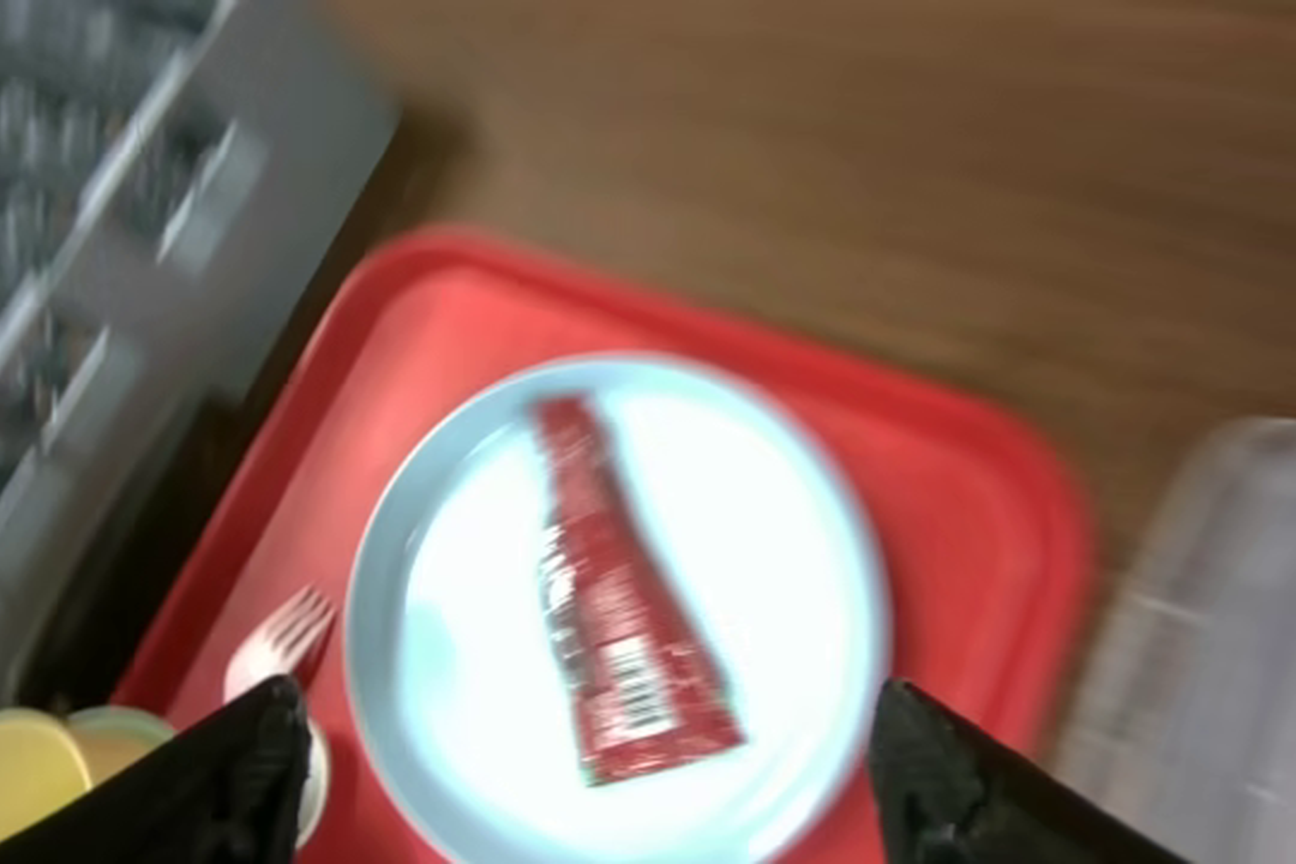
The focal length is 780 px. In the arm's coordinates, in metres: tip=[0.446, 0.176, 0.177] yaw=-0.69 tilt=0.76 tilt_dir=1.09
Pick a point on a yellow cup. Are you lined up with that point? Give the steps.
Yellow cup: at (6, 771)
Spot straight below the gripper: (690, 695)
Error right in the picture: about -0.189 m
Error up in the picture: about -0.024 m
Picture right, in the arm's axes = (cos(yaw), sin(yaw)) = (cos(-0.69), sin(-0.69)) = (0.771, -0.637)
Picture up, in the arm's axes = (-sin(yaw), cos(yaw)) = (0.637, 0.771)
Move = error right * picture right + error up * picture up = -0.189 * (0.771, -0.637) + (-0.024) * (0.637, 0.771) = (-0.161, 0.102) m
Target = tip + move = (0.446, 0.176) + (-0.161, 0.102) = (0.285, 0.278) m
Length of the move = sqrt((-0.161)^2 + 0.102^2) = 0.191 m
Lined up (within 0.02 m)? 0.191 >= 0.02, so no
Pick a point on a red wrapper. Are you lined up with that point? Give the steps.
Red wrapper: at (639, 668)
Spot straight below the gripper: (690, 695)
Error right in the picture: about -0.017 m
Error up in the picture: about 0.008 m
Picture right, in the arm's axes = (cos(yaw), sin(yaw)) = (cos(-0.69), sin(-0.69)) = (0.771, -0.637)
Picture up, in the arm's axes = (-sin(yaw), cos(yaw)) = (0.637, 0.771)
Move = error right * picture right + error up * picture up = -0.017 * (0.771, -0.637) + 0.008 * (0.637, 0.771) = (-0.008, 0.017) m
Target = tip + move = (0.446, 0.176) + (-0.008, 0.017) = (0.438, 0.193) m
Length of the move = sqrt((-0.008)^2 + 0.017^2) = 0.019 m
Lined up (within 0.02 m)? 0.019 < 0.02, so yes
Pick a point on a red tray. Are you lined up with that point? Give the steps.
Red tray: at (459, 310)
Spot straight below the gripper: (690, 695)
Error right in the picture: about -0.095 m
Error up in the picture: about 0.154 m
Picture right, in the arm's axes = (cos(yaw), sin(yaw)) = (cos(-0.69), sin(-0.69)) = (0.771, -0.637)
Picture up, in the arm's axes = (-sin(yaw), cos(yaw)) = (0.637, 0.771)
Move = error right * picture right + error up * picture up = -0.095 * (0.771, -0.637) + 0.154 * (0.637, 0.771) = (0.025, 0.179) m
Target = tip + move = (0.446, 0.176) + (0.025, 0.179) = (0.471, 0.355) m
Length of the move = sqrt(0.025^2 + 0.179^2) = 0.181 m
Lined up (within 0.02 m)? 0.181 >= 0.02, so no
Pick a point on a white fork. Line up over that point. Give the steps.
White fork: at (277, 649)
Spot straight below the gripper: (690, 695)
Error right in the picture: about -0.158 m
Error up in the picture: about 0.014 m
Picture right, in the arm's axes = (cos(yaw), sin(yaw)) = (cos(-0.69), sin(-0.69)) = (0.771, -0.637)
Picture up, in the arm's axes = (-sin(yaw), cos(yaw)) = (0.637, 0.771)
Move = error right * picture right + error up * picture up = -0.158 * (0.771, -0.637) + 0.014 * (0.637, 0.771) = (-0.113, 0.111) m
Target = tip + move = (0.446, 0.176) + (-0.113, 0.111) = (0.333, 0.287) m
Length of the move = sqrt((-0.113)^2 + 0.111^2) = 0.158 m
Lined up before moving (within 0.02 m)? 0.158 >= 0.02, so no
